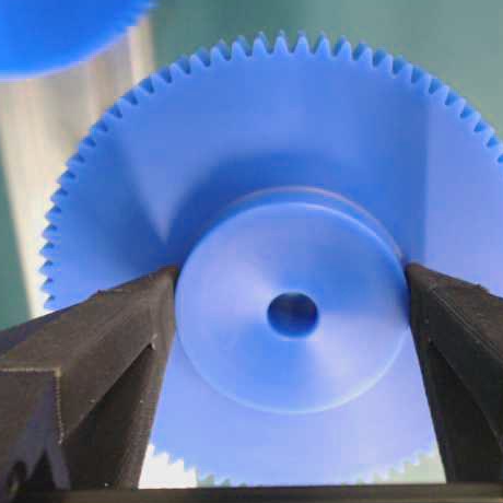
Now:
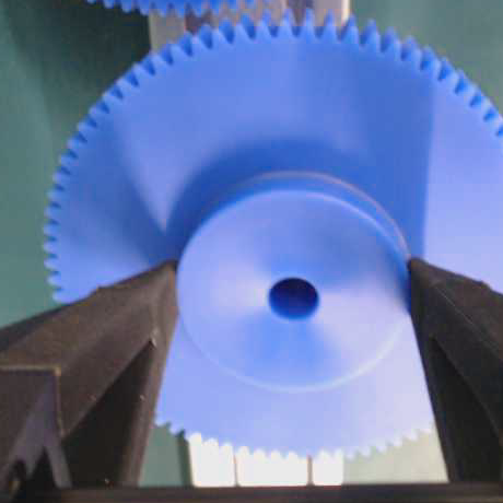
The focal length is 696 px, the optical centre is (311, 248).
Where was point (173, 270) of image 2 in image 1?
moved
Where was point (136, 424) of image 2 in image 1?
on the gripper
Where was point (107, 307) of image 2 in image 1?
on the gripper
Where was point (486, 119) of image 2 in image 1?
moved
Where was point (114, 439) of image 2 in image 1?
on the gripper
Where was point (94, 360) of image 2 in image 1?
on the gripper
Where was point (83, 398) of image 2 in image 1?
on the gripper
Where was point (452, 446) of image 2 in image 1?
on the gripper
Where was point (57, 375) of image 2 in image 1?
on the gripper
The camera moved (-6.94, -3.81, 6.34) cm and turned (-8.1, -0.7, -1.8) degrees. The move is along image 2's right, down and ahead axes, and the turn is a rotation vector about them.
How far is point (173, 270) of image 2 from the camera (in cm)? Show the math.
In image 1: it moved, so can't triangulate
Depth ~ 16.4 cm
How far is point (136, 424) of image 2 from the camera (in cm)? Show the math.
In image 1: it moves with the camera, so can't triangulate
Depth ~ 13.8 cm
